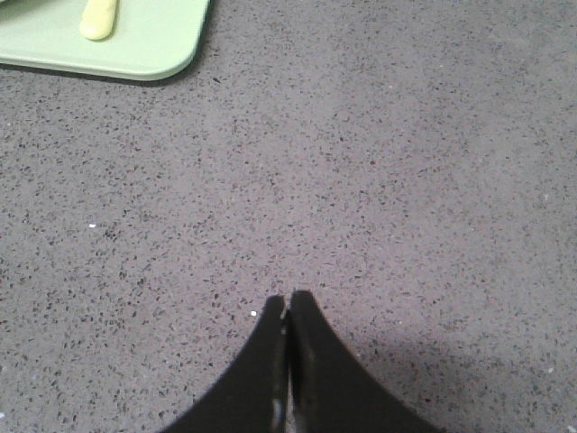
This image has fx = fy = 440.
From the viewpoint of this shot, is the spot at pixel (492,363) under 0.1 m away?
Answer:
nope
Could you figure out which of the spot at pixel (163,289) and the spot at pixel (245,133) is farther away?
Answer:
the spot at pixel (245,133)
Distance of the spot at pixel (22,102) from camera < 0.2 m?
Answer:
nope
